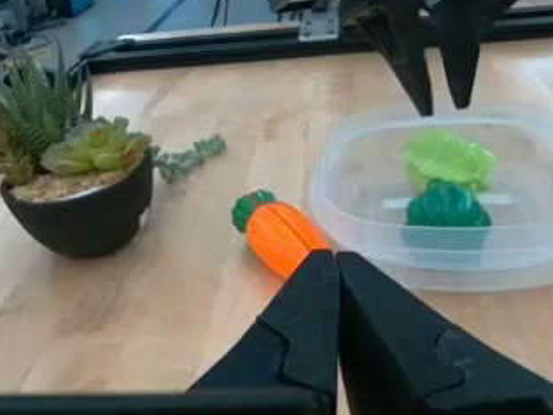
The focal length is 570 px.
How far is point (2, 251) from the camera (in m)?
0.418
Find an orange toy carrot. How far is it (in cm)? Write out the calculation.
Pixel: (280, 232)
Opposite edges: (254, 253), (296, 210)
Size in pixels = √((296 − 254)² + (253 − 210)²) = 60 px
Actual size ≈ 3.7 cm
Distance from the camera = focal length × actual size ÷ size in pixels = 570 × 3.7 ÷ 60 = 35.1 cm
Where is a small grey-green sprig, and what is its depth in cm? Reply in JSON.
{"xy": [175, 165], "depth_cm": 48.1}
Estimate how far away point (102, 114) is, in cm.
63.1
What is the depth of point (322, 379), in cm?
6.2
